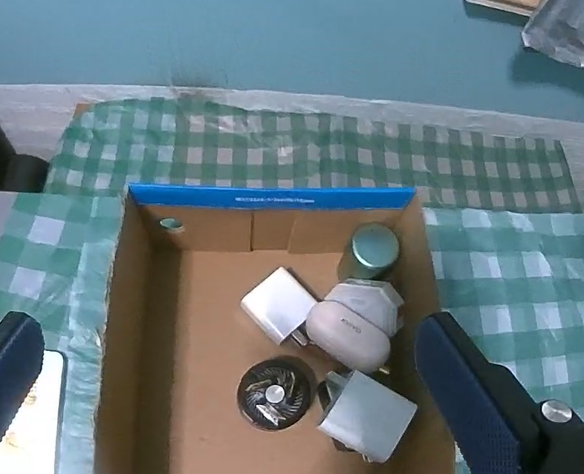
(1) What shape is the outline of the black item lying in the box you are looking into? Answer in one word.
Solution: Round
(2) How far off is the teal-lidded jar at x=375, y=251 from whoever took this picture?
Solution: 371 millimeters
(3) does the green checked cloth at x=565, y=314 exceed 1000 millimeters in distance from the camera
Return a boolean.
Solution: false
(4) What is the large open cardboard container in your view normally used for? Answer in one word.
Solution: Storage
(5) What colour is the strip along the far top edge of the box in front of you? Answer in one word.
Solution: Blue
